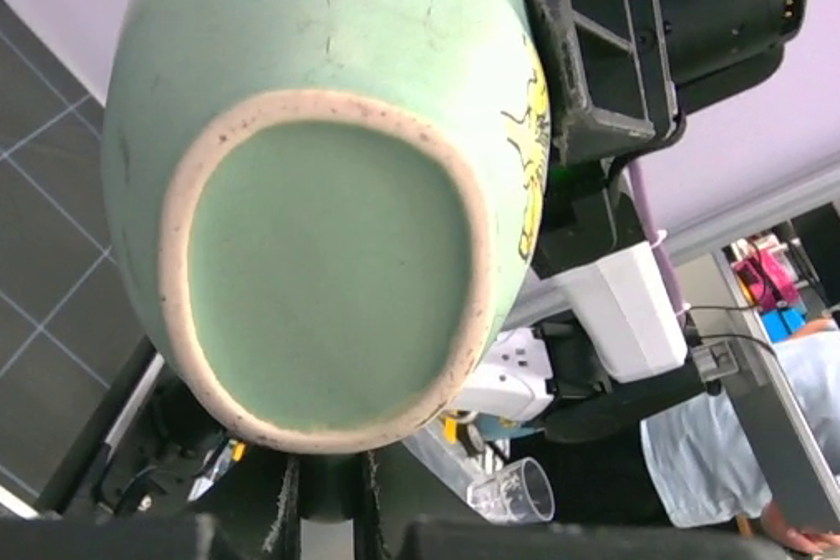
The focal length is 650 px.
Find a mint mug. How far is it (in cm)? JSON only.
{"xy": [325, 141], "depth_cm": 7.3}
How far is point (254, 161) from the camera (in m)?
0.07
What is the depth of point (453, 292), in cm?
8.3
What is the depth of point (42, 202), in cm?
53.1
